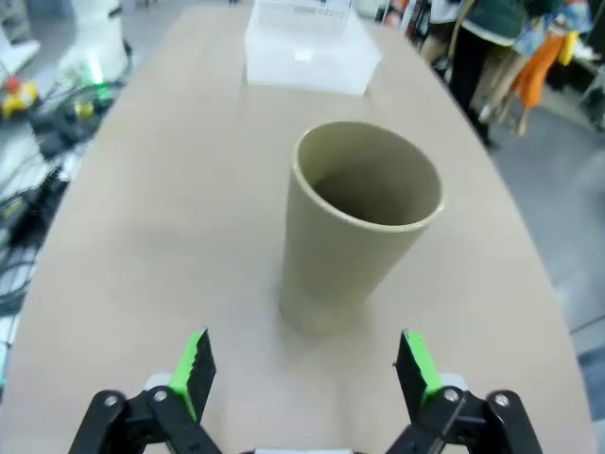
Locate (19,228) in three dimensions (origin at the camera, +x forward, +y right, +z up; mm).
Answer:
(413, -454, 18)

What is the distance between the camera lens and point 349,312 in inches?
9.71

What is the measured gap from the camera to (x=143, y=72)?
49.2 cm

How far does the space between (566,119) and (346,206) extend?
4408 millimetres

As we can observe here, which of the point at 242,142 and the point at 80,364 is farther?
the point at 242,142

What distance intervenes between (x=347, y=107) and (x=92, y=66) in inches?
23.80

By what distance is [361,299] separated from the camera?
0.230 metres

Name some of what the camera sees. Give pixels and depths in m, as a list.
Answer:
- cup (364, 241): 0.162 m

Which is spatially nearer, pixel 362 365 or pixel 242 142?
pixel 362 365

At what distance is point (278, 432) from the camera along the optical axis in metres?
0.229

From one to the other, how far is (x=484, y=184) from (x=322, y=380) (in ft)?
1.202

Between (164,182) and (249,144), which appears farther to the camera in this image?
(249,144)

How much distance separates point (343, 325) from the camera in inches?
11.44

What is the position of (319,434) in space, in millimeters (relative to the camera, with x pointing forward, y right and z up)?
(232, 11, -148)

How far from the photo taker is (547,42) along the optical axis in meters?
1.721

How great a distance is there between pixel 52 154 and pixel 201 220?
47.0 cm

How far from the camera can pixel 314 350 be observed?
27.4 centimetres

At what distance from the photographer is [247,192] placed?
365 millimetres
